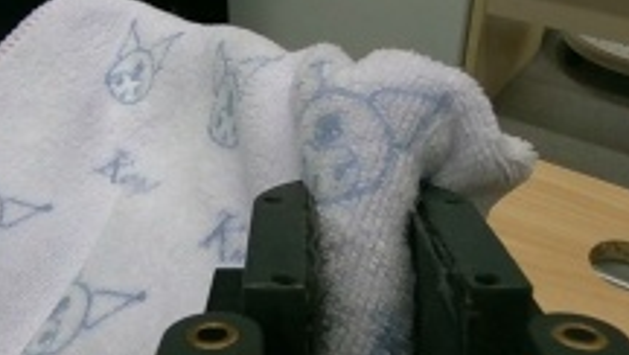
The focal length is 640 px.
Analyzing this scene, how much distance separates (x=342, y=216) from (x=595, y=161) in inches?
62.17

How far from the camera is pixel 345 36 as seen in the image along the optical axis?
165.2 centimetres

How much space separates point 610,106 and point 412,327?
182.9 centimetres

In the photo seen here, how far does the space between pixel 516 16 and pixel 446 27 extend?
160mm

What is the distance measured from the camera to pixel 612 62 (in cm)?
177.7

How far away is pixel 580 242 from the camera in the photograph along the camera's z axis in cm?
42.7

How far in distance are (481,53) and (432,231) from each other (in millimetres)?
1546

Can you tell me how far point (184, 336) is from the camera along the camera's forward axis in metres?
0.07

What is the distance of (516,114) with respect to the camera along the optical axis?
5.564 ft

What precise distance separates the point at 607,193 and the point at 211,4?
129.4 centimetres

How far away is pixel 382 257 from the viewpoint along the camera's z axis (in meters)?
0.09

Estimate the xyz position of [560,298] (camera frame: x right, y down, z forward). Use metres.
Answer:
(0.150, 0.074, 0.385)

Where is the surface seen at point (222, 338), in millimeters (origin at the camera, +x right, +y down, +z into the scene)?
(-10, 18, 71)

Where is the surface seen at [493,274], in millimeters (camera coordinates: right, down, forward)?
(21, 12, 75)

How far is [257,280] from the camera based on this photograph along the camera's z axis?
0.08m

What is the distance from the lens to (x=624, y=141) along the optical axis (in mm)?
1598

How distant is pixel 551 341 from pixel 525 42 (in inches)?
75.21

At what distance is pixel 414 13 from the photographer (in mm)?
1526
